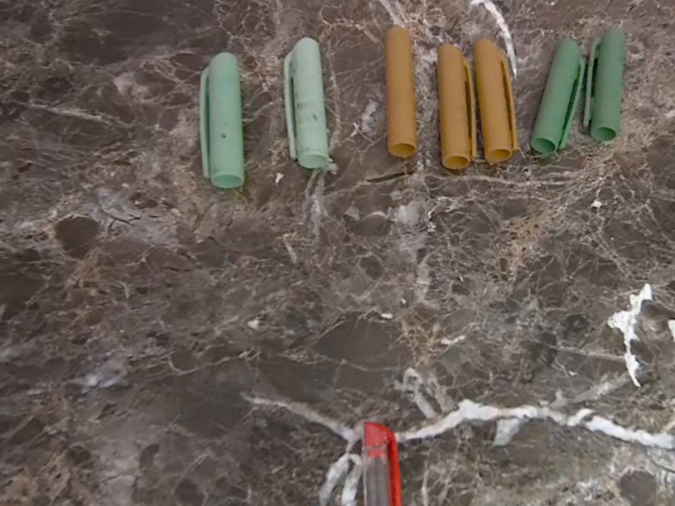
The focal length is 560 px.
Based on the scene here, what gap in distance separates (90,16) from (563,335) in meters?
0.256

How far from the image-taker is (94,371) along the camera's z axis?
24.5 cm

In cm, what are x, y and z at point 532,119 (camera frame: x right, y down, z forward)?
(9.7, -6.2, 26.0)

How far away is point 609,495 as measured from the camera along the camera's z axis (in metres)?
0.206

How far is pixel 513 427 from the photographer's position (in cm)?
21.9

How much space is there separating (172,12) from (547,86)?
181 millimetres

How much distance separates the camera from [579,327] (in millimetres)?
227

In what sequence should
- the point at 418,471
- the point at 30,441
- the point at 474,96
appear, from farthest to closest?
1. the point at 474,96
2. the point at 30,441
3. the point at 418,471

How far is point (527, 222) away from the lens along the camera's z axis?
244mm

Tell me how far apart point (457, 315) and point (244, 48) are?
15.7cm

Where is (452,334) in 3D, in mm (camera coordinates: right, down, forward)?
(50, 33, 233)

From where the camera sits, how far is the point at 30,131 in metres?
0.279

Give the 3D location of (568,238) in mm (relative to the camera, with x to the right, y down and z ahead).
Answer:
(107, -6, 240)

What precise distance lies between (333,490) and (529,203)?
14.1 cm

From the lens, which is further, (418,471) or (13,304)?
(13,304)

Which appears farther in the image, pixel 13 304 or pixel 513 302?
pixel 13 304

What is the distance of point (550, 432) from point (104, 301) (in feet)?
0.606

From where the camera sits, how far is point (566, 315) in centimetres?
22.9

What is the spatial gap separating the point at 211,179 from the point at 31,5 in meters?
0.123

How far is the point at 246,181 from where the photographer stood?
0.263 m

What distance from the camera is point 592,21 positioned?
10.76 inches

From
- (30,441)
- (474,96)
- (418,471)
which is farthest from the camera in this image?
(474,96)
